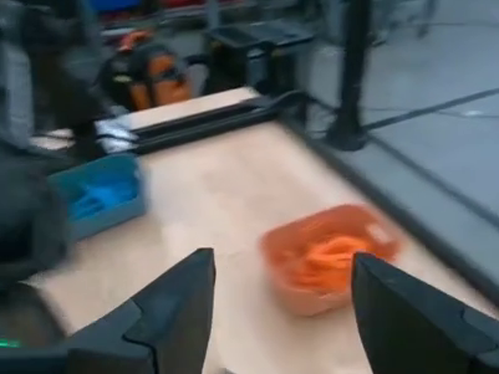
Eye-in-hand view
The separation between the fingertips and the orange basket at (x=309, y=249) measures 0.398 metres.
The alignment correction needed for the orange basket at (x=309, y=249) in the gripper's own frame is 0.062 metres to the right and 0.181 metres down.
